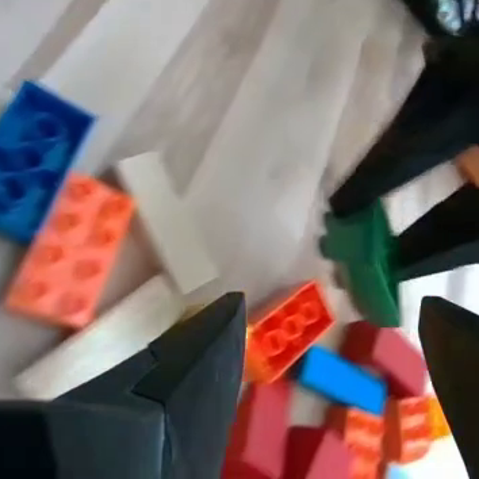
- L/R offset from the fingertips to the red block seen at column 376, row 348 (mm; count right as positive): 41
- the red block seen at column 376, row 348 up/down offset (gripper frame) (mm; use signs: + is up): -113
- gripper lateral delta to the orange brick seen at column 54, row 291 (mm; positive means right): -110
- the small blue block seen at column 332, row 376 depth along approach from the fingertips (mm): 132
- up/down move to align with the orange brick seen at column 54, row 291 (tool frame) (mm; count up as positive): -27
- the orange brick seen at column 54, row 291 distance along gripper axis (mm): 63
